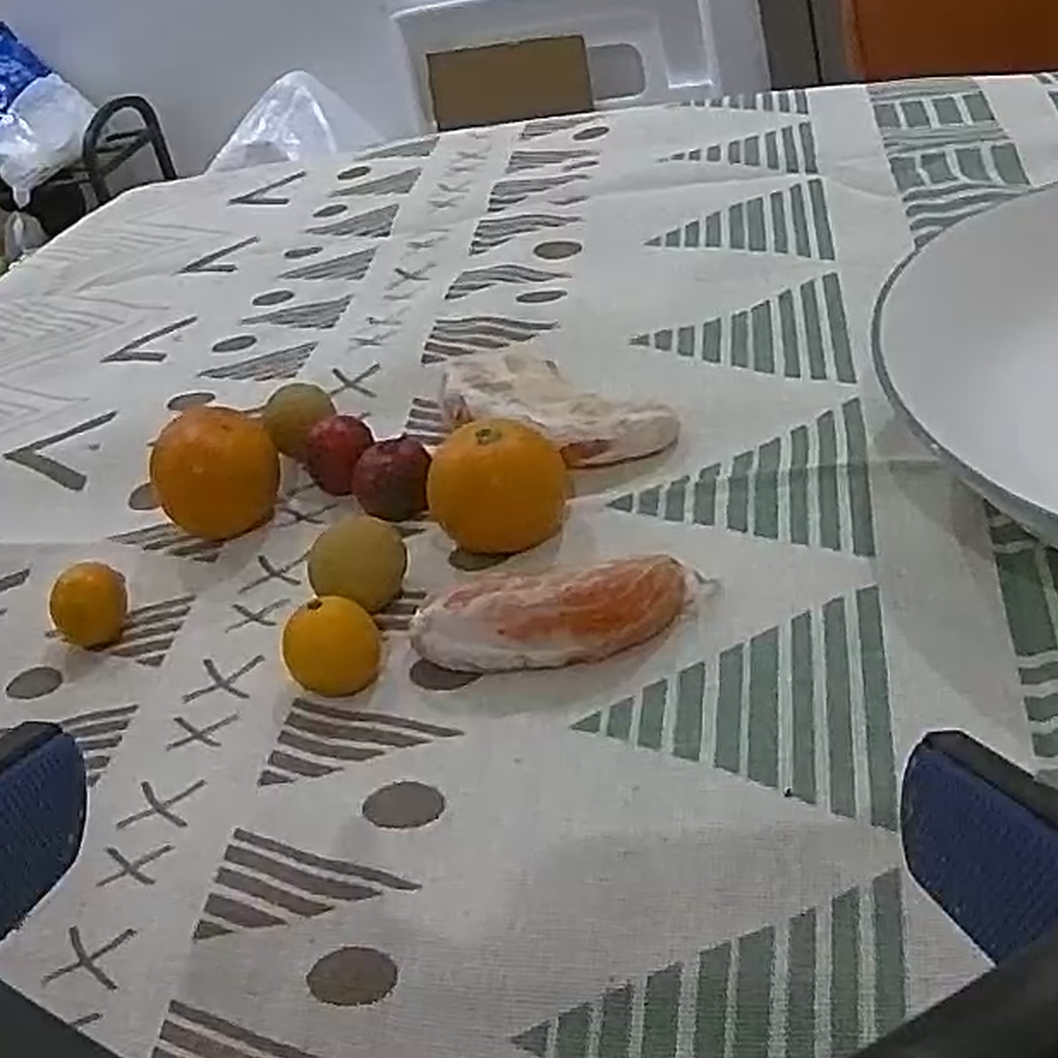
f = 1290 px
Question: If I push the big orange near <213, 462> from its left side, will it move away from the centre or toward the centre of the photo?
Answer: toward the centre

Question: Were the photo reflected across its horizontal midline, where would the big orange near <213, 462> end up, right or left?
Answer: left

